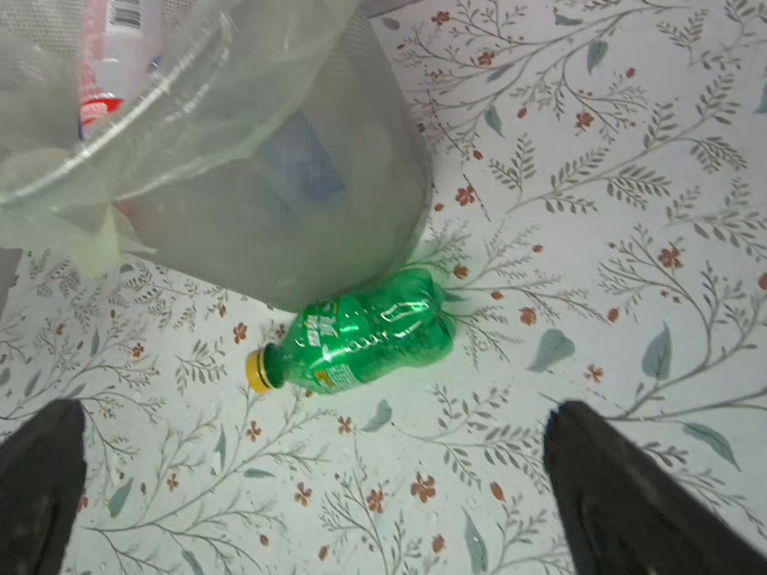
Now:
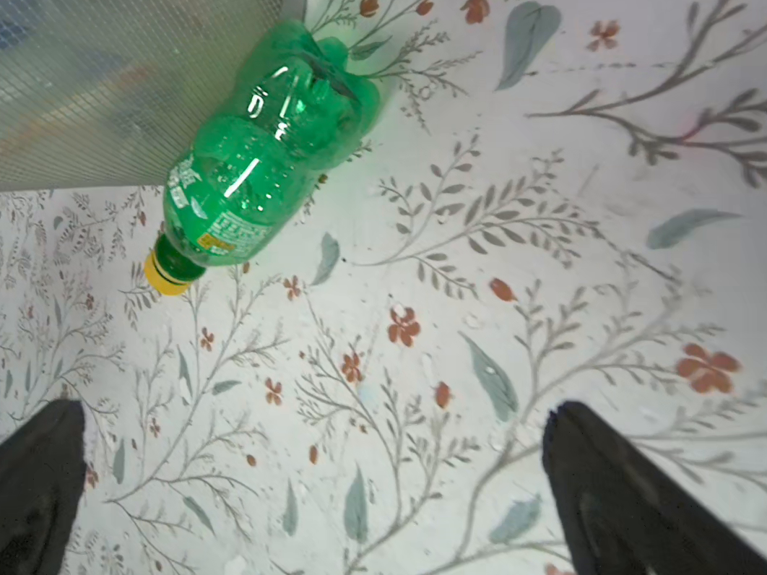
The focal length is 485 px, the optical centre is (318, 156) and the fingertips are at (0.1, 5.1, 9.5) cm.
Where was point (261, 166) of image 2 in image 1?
[376, 347]
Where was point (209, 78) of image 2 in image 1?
[351, 262]
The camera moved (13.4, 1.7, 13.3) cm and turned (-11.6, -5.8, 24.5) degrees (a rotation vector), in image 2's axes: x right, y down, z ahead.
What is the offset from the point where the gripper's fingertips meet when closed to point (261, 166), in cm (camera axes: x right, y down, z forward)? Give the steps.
Match in image 1: (376, 347)
Lens distortion: small
Corrected for the turn = (376, 347) rotated by (11.6, 5.8, -24.5) degrees = (473, 197)
Disparity in x = 473 − 261 = 212 px
Pixels from centre = 473 − 318 = 155 px
Depth = (focal length × move right − pixels from centre × move ahead) / disparity = (485 × 13.4 − 155 × 13.3) / 212 = (6499 − 2061.5) / 212 = 4437.5 / 212 = 20.9 cm
Right of the camera = (x − centre x) × depth / focal length = (261 − 318) × 20.9 / 485 = -2.5 cm
Down from the camera = (y − centre y) × depth / focal length = (166 − 156) × 20.9 / 485 = 0.4 cm
Offset = (right, down, depth) − fingertips = (-2.5, 0.4, 20.9) − (0.1, 5.1, 9.5) = (-2.6, -4.7, 11.4) cm
If I closed now, would that point be between the fingertips? no
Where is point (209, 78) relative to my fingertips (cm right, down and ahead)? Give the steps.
Match in image 1: (351, 262)
Lens distortion: small
Corrected for the turn = (351, 262) rotated by (11.6, 5.8, -24.5) degrees = (419, 133)
Disparity in x = 419 − 209 = 210 px
Pixels from centre = 419 − 318 = 101 px
Depth = (focal length × move right − pixels from centre × move ahead) / disparity = (485 × 13.4 − 101 × 13.3) / 210 = (6499 − 1343.3) / 210 = 5155.7 / 210 = 24.6 cm
Right of the camera ≈ -5.5 cm
Down from the camera ≈ -3.7 cm
Offset = (right, down, depth) − fingertips = (-5.5, -3.7, 24.6) − (0.1, 5.1, 9.5) = (-5.6, -8.8, 15.1) cm
If I closed now, would that point be between the fingertips? no
